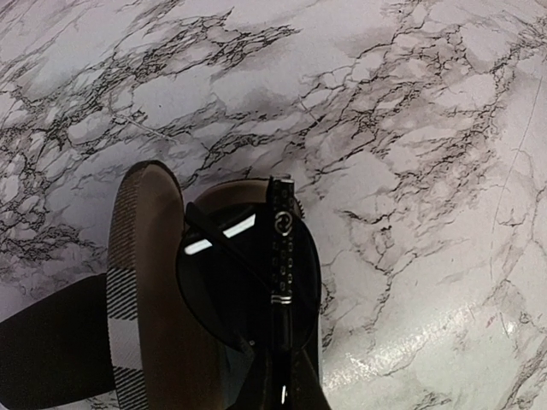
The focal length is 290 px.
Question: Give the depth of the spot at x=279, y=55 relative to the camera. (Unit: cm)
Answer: 17.6

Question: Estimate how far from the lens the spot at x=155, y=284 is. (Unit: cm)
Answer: 9.5

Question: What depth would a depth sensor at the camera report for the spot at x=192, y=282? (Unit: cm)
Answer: 10.4

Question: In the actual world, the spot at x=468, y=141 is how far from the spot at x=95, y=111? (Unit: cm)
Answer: 26.4

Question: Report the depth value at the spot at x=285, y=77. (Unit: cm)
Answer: 17.3

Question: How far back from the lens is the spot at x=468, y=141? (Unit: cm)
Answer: 16.6

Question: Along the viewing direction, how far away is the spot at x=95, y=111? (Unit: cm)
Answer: 17.2

